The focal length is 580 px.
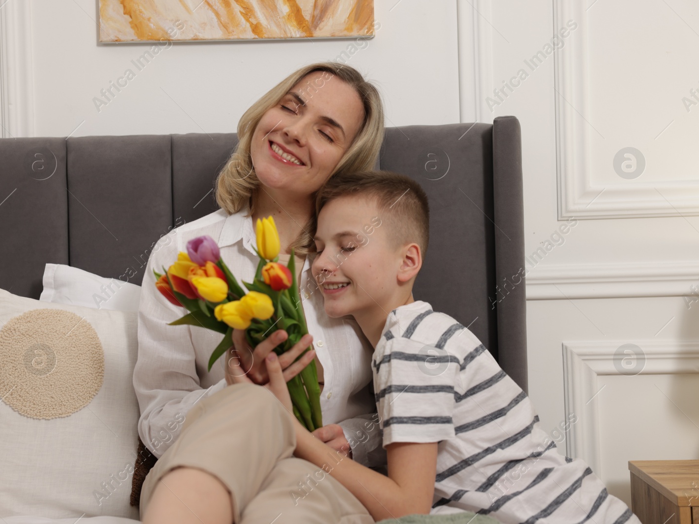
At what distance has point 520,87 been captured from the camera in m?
1.79

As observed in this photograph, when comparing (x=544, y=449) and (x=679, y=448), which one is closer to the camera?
(x=544, y=449)

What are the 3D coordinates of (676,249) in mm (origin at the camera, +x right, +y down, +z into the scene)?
(977, -37, 1772)

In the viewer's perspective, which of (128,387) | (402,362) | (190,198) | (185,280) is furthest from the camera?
(190,198)

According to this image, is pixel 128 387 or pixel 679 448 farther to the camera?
pixel 679 448

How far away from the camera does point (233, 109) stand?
5.78ft

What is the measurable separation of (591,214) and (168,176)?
124cm

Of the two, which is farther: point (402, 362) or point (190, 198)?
point (190, 198)

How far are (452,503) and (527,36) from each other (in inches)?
53.8

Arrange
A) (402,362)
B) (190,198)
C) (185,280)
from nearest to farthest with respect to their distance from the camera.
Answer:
(185,280), (402,362), (190,198)

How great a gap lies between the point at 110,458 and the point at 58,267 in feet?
1.78

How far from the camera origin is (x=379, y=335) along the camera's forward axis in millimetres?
1229

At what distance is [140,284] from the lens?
1.57 m

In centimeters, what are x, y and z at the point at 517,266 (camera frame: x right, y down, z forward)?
(44, 1, 153)

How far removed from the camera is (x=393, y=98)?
5.84 feet

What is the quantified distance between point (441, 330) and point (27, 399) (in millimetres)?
896

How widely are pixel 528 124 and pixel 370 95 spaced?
1.99 ft

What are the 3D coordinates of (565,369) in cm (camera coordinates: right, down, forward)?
(65, 32, 179)

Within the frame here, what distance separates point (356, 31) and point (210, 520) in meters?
1.44

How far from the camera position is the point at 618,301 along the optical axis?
5.83 feet

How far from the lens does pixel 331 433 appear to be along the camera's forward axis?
1.10 metres

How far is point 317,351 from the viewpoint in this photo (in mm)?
1249

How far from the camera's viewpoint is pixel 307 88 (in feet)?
4.45
